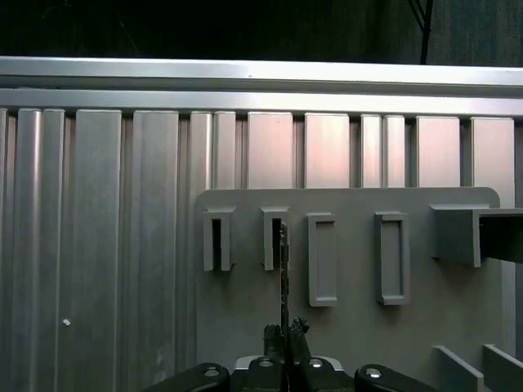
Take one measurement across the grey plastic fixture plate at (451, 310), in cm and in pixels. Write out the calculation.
True size ≈ 20.6 cm
Opposite edges: (196, 289), (500, 286)
Apparent size = √((500 − 196)² + (289 − 286)²) = 304 px
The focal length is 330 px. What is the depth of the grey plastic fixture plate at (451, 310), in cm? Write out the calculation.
Depth = focal length × true size ÷ apparent size = 330 × 20.6 ÷ 304 = 22.4 cm
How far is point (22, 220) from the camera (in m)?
0.22
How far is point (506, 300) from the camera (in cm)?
22.3
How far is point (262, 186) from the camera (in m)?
0.22
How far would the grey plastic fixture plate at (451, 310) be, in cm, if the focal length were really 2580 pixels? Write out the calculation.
Depth = focal length × true size ÷ apparent size = 2580 × 20.6 ÷ 304 = 174.8 cm
